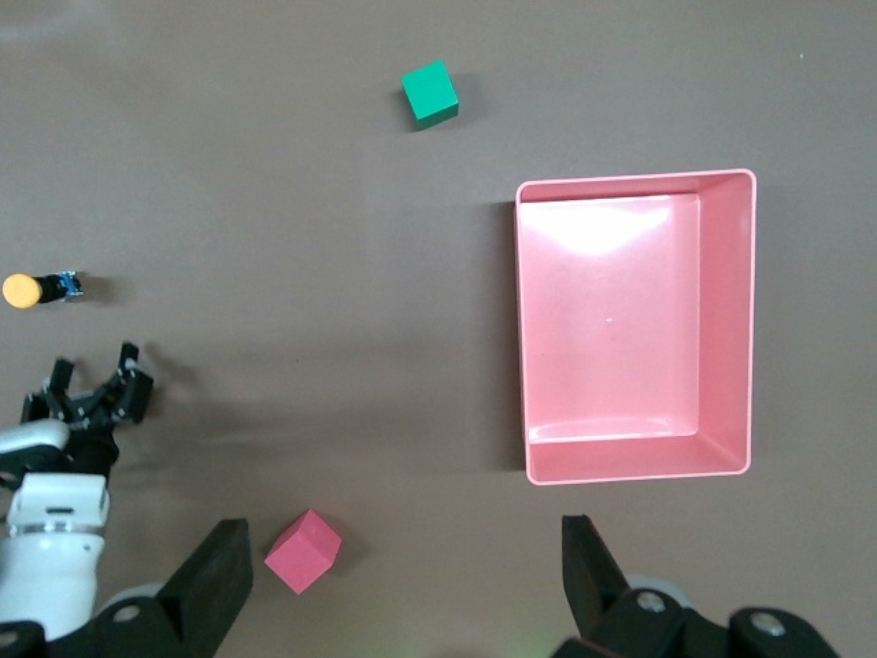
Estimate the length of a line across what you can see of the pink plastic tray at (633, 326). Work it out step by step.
Actual span ≈ 25.2 cm
Edge pixels: (520, 333), (752, 322)
Apparent span = √((752 - 520)² + (333 - 322)²) = 232 px
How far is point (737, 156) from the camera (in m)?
0.619
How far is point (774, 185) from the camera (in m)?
0.623
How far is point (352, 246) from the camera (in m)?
0.641
